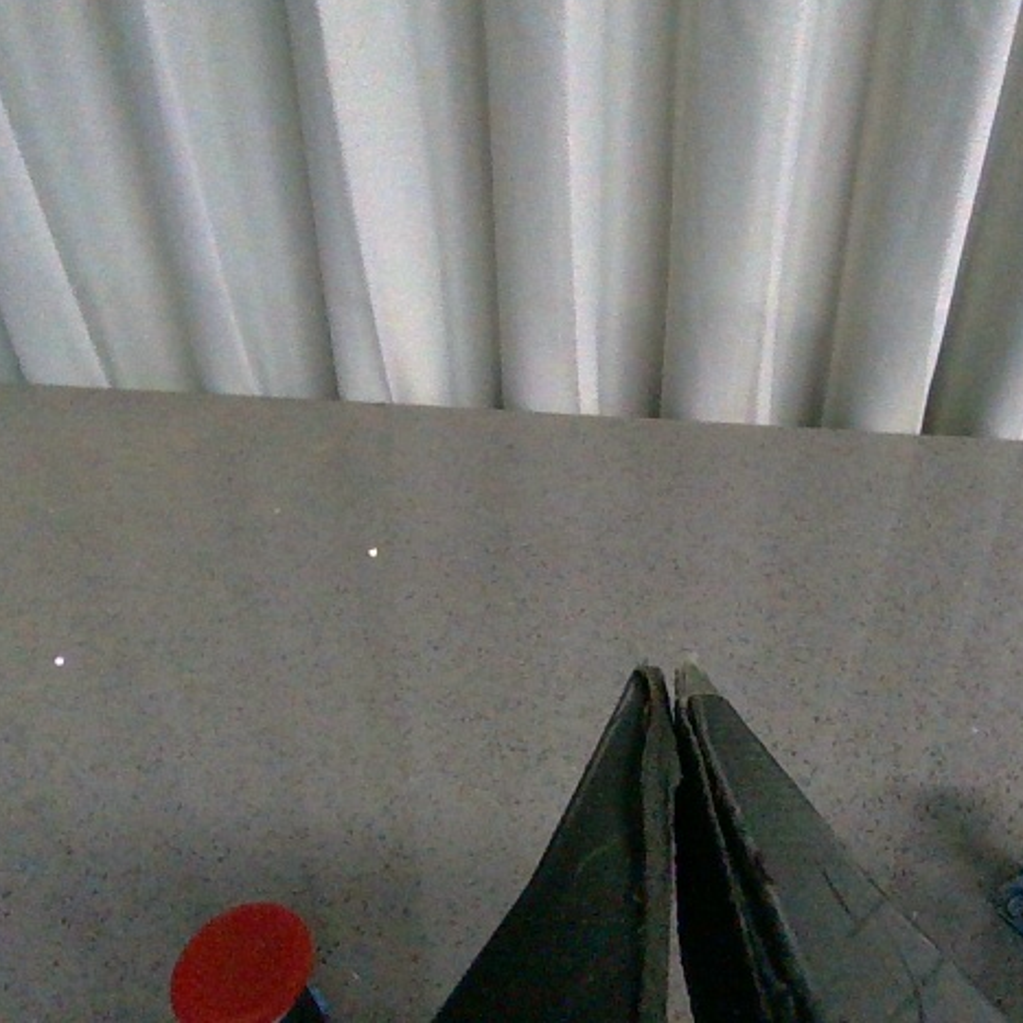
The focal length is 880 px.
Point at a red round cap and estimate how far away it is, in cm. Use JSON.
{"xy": [244, 969], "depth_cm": 22.6}
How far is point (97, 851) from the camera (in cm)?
35.5
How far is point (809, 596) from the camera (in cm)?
51.1
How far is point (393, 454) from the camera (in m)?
0.663
